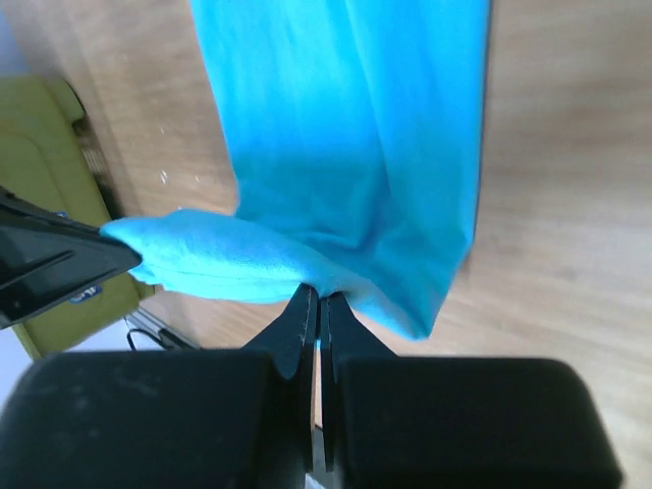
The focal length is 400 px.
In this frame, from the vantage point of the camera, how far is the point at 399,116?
0.196 metres

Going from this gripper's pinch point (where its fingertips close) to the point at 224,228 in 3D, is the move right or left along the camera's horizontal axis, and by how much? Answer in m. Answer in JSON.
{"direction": "left", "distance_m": 0.049}

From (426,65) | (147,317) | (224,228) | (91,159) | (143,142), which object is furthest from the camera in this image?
(147,317)

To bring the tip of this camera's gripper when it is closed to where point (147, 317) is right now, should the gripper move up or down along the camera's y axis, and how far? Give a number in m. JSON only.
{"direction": "down", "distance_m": 0.111}

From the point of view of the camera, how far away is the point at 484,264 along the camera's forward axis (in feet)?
0.677

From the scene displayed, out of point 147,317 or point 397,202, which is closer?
point 397,202

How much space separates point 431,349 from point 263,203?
15.7 cm

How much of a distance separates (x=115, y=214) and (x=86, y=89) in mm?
187

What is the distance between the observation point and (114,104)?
42.9 centimetres

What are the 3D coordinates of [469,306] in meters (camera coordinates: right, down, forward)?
(0.080, 0.035, 0.224)

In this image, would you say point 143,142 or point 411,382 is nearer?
point 411,382

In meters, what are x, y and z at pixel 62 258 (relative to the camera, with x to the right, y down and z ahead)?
(-0.160, 0.009, 0.238)

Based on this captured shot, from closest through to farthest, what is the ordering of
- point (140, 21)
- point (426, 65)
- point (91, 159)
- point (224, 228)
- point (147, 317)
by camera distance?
point (426, 65)
point (224, 228)
point (140, 21)
point (91, 159)
point (147, 317)

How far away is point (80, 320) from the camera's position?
528 mm

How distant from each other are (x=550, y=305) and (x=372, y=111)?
0.131 m

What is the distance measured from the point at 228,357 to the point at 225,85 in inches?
10.90

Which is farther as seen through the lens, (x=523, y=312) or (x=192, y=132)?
(x=192, y=132)

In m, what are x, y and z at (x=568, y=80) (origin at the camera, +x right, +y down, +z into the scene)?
(0.091, -0.061, 0.149)

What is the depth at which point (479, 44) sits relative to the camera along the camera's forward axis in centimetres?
16.0

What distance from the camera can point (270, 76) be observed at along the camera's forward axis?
0.247 m

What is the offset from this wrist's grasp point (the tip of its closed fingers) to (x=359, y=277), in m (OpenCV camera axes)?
(0.015, -0.005, 0.001)

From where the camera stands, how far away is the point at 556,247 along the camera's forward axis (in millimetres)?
178

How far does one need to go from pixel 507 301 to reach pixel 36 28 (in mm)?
611

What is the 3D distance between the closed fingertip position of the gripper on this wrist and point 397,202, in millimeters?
91

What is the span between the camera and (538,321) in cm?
19.9

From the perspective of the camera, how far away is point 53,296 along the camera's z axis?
0.801ft

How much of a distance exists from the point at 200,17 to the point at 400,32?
156mm
